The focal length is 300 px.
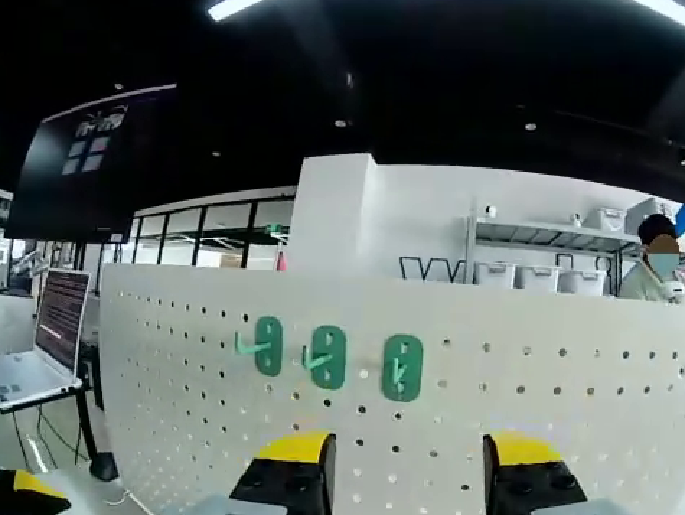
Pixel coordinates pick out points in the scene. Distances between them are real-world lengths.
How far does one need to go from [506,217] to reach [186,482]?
9.144 ft

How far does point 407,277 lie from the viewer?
2.641 metres

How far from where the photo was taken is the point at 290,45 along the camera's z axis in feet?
6.123

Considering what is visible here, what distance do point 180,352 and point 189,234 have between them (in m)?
4.843

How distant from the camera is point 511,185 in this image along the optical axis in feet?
8.064

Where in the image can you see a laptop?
[42, 349]

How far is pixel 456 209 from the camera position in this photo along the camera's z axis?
261.1 cm

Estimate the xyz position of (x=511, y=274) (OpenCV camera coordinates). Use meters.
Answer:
(1.125, 0.099, 1.827)

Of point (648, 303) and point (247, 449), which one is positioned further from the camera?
point (247, 449)

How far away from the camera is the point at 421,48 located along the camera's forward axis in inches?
68.86

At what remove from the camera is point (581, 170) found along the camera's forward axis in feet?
7.130

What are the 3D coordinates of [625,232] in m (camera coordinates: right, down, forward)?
(2.256, -0.289, 1.693)

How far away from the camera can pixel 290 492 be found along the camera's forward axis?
59mm

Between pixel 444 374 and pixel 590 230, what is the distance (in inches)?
93.83

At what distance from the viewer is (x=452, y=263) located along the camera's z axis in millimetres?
2520

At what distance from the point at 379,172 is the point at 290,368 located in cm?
296.1

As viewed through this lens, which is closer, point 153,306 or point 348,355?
point 348,355

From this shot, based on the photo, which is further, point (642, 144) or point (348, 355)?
point (642, 144)
